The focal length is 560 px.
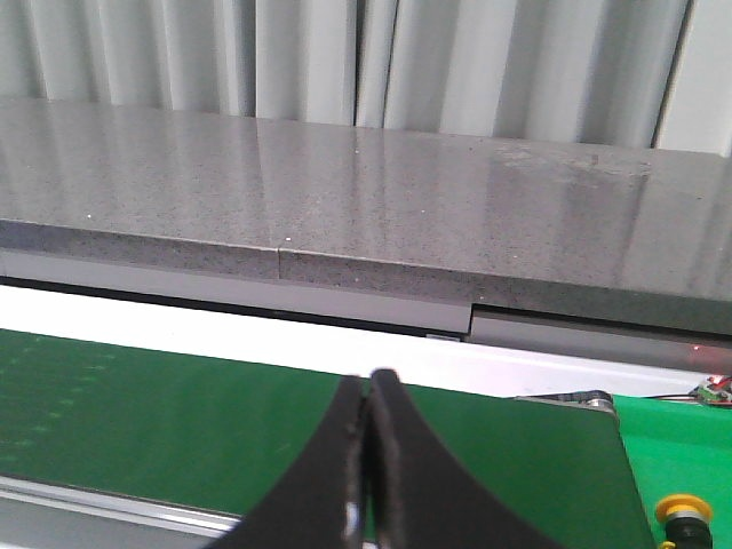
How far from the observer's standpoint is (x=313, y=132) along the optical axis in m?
1.027

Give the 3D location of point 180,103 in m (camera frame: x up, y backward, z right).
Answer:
(0.303, -1.073, -0.362)

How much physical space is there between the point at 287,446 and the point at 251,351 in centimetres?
21.2

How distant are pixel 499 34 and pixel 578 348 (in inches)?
22.39

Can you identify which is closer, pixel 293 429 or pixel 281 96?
pixel 293 429

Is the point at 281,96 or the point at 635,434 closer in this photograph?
the point at 635,434

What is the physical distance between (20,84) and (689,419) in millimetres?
1246

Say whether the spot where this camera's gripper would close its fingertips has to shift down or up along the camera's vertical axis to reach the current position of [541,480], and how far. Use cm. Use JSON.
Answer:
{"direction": "down", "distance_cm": 11.3}

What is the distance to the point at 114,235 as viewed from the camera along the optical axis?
0.634m

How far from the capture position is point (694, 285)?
568 mm

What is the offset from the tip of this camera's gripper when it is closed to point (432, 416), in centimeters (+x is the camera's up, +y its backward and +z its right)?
(-8.5, -30.8, 4.7)

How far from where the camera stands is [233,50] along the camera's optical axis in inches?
39.67

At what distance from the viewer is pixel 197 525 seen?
361 mm

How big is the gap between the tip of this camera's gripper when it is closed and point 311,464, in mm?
39

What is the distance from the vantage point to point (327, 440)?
0.086 metres

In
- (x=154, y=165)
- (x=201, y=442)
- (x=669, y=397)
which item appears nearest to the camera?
(x=201, y=442)

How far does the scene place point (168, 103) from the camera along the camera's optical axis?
43.79 inches

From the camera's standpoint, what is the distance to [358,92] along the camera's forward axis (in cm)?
103.6

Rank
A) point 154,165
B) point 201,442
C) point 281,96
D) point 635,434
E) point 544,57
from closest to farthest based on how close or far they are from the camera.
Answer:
1. point 201,442
2. point 635,434
3. point 154,165
4. point 544,57
5. point 281,96

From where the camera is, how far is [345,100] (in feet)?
3.385

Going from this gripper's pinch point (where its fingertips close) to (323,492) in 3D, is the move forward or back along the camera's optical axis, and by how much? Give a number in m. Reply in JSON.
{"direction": "back", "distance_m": 0.045}

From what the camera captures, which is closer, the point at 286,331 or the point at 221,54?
the point at 286,331

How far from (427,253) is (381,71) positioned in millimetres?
509

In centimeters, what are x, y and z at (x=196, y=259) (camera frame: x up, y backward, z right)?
(0.4, -63.2, -19.6)

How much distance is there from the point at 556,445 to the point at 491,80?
71.7 centimetres

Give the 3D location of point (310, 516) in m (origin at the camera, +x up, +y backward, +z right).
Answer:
(-0.030, -0.067, -0.007)

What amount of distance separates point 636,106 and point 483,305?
59.3 centimetres
